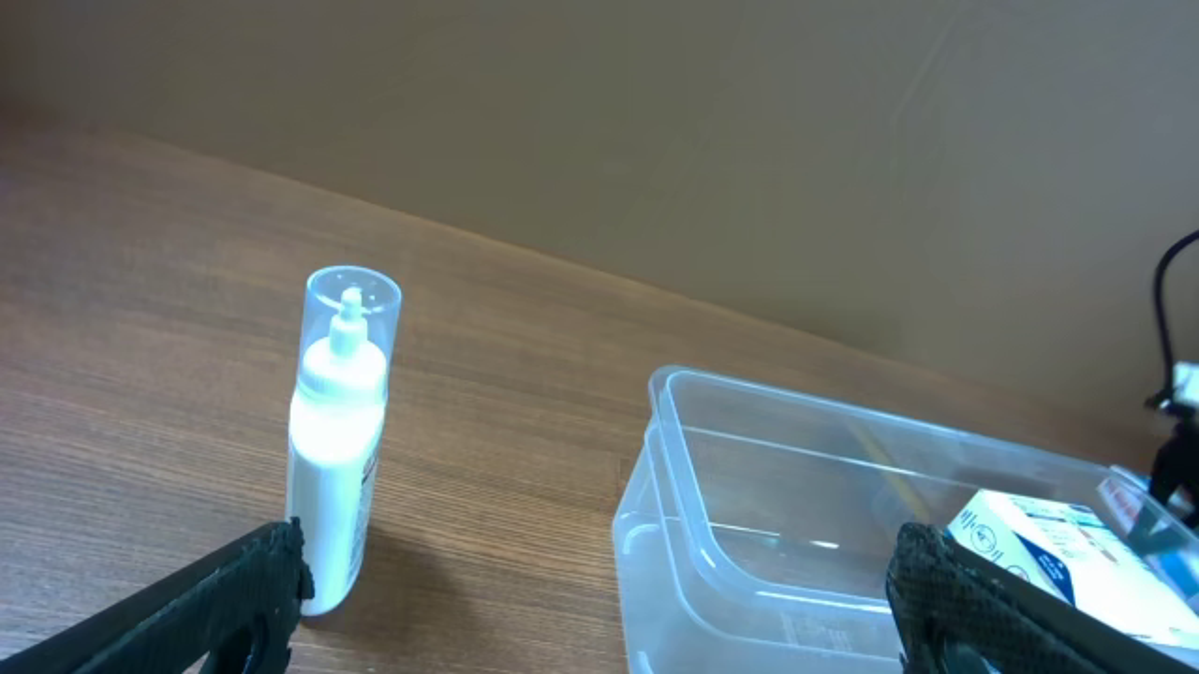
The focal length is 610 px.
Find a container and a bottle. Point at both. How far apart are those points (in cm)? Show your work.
Container: pixel (784, 476), depth ≈ 34.4 cm
Bottle: pixel (351, 302), depth ≈ 20.0 cm
Gap across the image ≈ 20.6 cm
Depth gap = 34.4 - 20.0 = 14.4 cm
Straight-line distance = √(gap across the image² + depth gap²) = √(20.6² + 14.4²) = 25.1 cm
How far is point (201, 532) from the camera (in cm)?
25.3
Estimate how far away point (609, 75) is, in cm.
52.0
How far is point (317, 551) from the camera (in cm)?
21.6
